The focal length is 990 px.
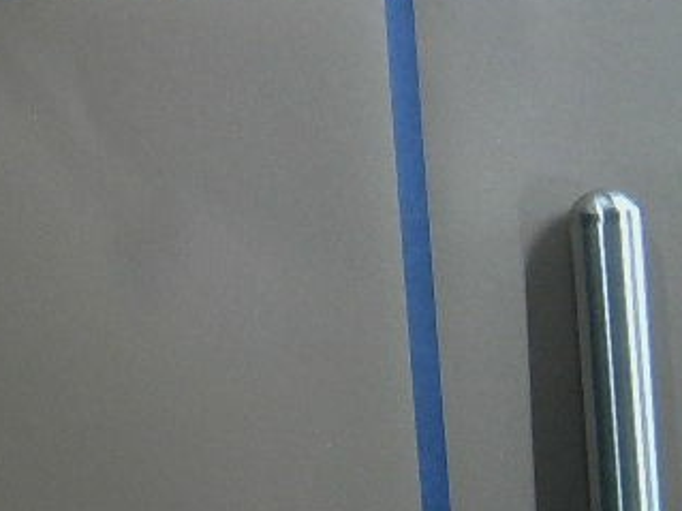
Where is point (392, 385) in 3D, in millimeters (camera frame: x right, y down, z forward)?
(18, 45, 350)

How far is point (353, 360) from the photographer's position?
0.349m

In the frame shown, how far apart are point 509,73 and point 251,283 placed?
4.55 inches

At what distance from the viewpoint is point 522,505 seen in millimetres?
354

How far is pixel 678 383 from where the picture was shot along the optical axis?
362 mm

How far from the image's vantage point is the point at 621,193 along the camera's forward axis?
1.138ft

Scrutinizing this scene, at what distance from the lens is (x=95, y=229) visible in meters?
0.339

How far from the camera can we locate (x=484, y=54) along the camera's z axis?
1.170ft

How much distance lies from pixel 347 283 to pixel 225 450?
0.236ft

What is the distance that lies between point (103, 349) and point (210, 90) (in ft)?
0.320

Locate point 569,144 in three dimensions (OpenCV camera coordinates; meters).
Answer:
(0.078, -0.038, 0.359)

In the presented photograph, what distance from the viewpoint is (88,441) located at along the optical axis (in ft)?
1.105

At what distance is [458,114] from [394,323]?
0.250ft

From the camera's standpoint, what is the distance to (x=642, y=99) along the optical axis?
1.190 feet

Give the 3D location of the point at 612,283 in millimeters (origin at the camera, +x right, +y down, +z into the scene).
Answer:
(89, 9, 346)

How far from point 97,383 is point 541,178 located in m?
0.170

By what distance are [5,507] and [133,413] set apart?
5.6cm

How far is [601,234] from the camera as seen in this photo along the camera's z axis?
345 millimetres
